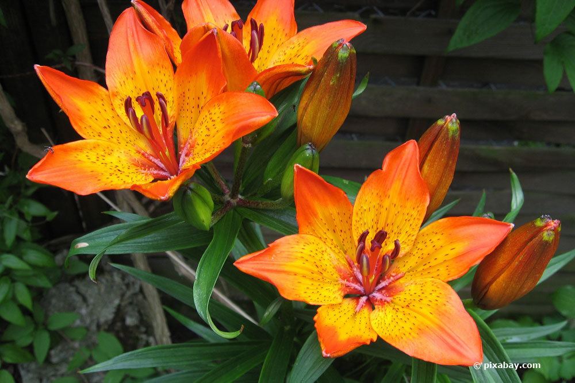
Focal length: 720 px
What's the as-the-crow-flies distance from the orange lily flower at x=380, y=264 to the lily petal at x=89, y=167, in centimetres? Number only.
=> 14.6
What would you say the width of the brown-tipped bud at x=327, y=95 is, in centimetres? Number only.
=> 2.2
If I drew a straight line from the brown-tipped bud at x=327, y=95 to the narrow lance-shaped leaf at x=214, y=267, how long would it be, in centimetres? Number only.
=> 9.6
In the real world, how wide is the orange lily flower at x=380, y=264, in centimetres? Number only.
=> 10.3
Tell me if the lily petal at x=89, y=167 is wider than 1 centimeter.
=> yes
